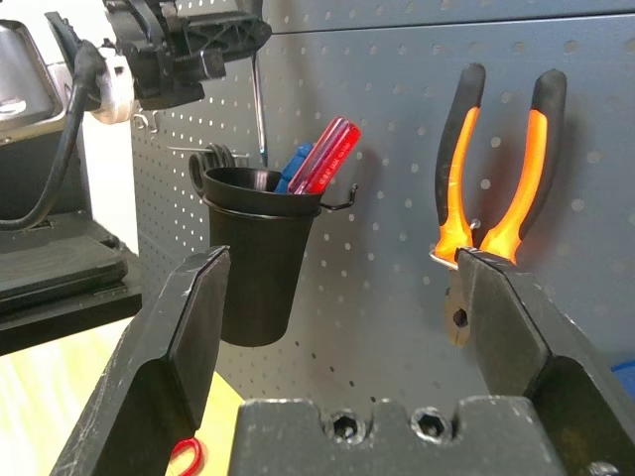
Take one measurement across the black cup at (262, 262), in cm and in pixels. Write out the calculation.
Physical span ≈ 13.3 cm
Edge pixels: (262, 171), (262, 345)
Span in the image = 345 − 171 = 174 px
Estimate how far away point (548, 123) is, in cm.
18.3
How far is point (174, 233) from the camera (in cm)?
56.7
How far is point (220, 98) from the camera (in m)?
0.42
